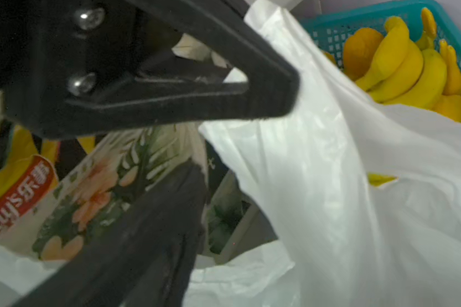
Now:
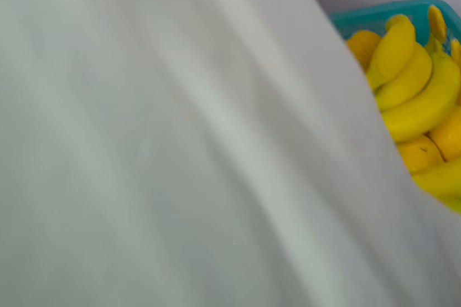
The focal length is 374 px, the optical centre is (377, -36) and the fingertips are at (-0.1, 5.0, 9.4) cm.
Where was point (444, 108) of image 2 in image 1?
[433, 98]
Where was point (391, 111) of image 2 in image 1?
[390, 102]
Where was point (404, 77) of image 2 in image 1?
[400, 72]
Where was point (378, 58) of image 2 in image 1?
[378, 56]
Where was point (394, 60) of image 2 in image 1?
[391, 58]
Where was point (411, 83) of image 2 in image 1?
[406, 78]
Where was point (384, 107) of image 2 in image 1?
[383, 99]
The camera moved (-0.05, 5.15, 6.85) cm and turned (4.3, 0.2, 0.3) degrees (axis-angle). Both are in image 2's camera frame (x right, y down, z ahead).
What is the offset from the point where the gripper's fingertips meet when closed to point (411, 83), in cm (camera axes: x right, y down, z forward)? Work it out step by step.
Match in image 1: (406, 78)
Lens distortion: small
Without the rotation = (406, 78) rotated by (-4.3, -0.2, -0.3) degrees = (406, 109)
Parallax in y = 109 - 83 = 26 px
Pixels from centre = 109 - (-36) = 145 px
Depth = (focal length * move down - pixels from centre * move ahead) / parallax = (374 * 5.15 - 145 * 6.85) / 26 = (1926.1 - 993.25) / 26 = 932.85 / 26 = 35.9 cm
Right of the camera ~ 3.3 cm
Down from the camera ~ 10.8 cm
From the fingertips = (right, down, depth) - fingertips = (3.3, 10.8, 35.9) - (-0.1, 5.0, 9.4) = (3.4, 5.8, 26.5) cm
Is that point where the fingertips would close? no
